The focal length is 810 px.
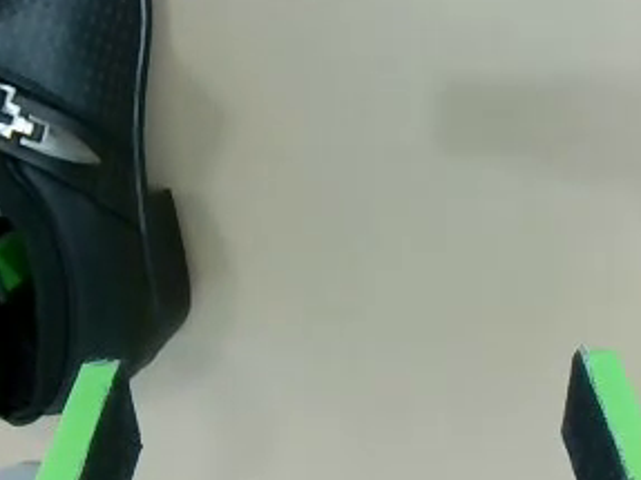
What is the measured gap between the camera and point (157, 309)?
1.083 ft

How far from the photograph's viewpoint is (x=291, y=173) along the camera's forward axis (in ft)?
1.09

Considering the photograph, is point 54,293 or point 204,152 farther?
point 204,152

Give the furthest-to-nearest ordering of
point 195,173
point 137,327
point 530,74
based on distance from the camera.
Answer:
point 195,173
point 137,327
point 530,74

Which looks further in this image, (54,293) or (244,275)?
(244,275)

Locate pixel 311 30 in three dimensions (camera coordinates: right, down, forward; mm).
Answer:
(-4, -80, 305)

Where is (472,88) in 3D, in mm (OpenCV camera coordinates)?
(56, -56, 294)

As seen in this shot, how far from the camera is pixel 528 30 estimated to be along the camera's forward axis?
279 millimetres

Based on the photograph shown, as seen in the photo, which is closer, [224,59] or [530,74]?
[530,74]

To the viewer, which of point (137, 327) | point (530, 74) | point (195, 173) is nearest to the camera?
point (530, 74)

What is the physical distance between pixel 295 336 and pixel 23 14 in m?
0.18

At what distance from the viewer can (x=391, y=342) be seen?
347mm

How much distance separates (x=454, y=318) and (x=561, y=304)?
0.147ft

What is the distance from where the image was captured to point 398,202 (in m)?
0.32

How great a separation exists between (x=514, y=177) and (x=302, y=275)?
101mm

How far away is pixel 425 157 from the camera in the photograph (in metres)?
0.31

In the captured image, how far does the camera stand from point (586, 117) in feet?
0.93

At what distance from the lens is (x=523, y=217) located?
0.31 meters

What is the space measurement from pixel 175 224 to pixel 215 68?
0.235 feet

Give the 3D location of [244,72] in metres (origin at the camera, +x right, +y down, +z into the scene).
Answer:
(-0.031, -0.067, 0.321)

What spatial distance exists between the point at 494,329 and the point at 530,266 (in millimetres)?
32

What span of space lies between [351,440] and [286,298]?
3.07 inches

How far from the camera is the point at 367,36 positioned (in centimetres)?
29.9
